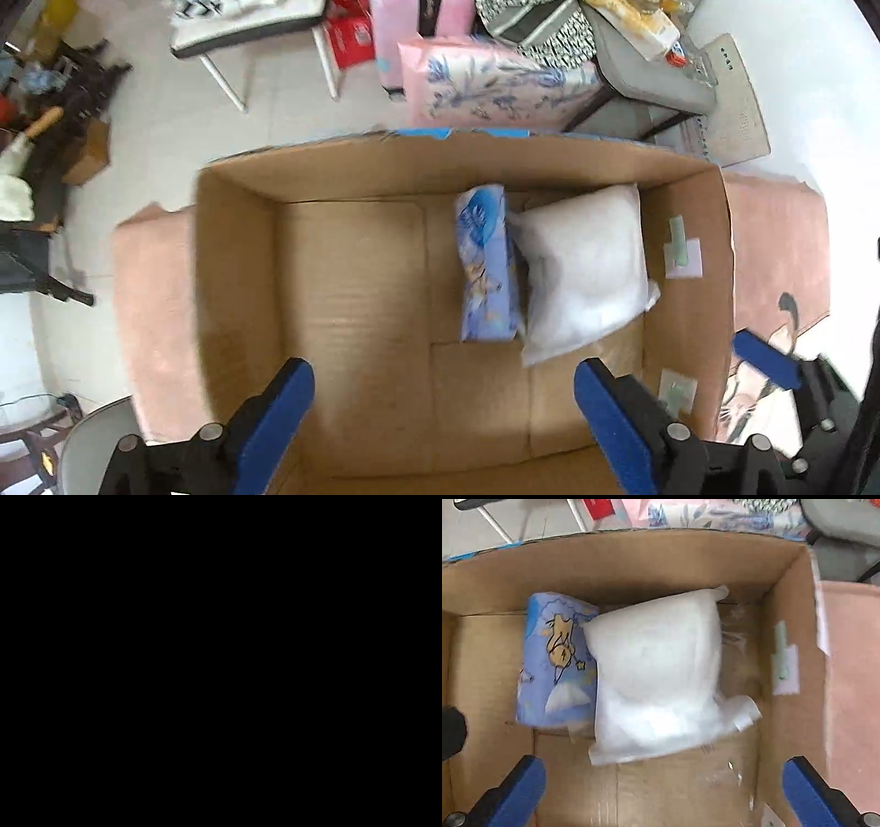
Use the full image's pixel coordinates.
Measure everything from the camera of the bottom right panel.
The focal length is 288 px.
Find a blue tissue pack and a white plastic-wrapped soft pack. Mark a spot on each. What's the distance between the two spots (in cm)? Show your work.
Blue tissue pack: pixel (558, 663), depth ~ 18.4 cm
White plastic-wrapped soft pack: pixel (656, 681), depth ~ 17.9 cm
Gap in the image plane ~ 6.7 cm
Depth gap = 18.4 - 17.9 = 0.5 cm
Total distance = sqrt(gap in the image plane**2 + depth gap**2) = sqrt(6.7**2 + 0.5**2) = 6.7 cm
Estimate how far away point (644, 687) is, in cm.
18.0
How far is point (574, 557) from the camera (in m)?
0.16
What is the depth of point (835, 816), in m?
0.07
